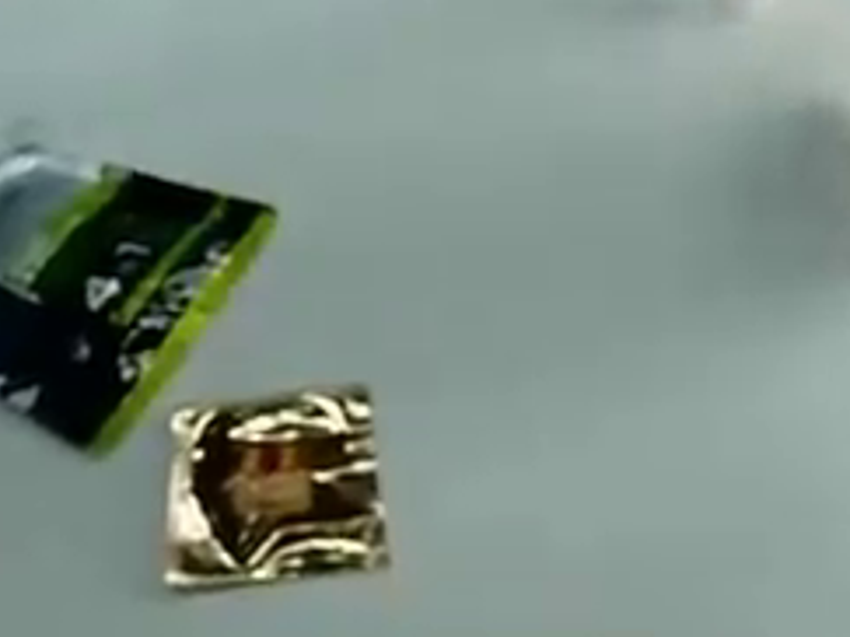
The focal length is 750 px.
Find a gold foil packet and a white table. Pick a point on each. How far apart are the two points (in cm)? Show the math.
Gold foil packet: pixel (278, 491), depth: about 21.6 cm
White table: pixel (452, 183), depth: about 29.1 cm
Gap in the image plane: about 12.3 cm
Depth gap = 29.1 - 21.6 = 7.5 cm
Total distance = sqrt(gap in the image plane^2 + depth gap^2) = sqrt(12.3^2 + 7.5^2) = 14.4 cm
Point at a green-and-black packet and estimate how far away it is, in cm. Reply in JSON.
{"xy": [85, 288], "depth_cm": 26.5}
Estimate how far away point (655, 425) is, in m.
0.221
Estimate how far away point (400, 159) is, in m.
0.302
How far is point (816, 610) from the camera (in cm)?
18.1
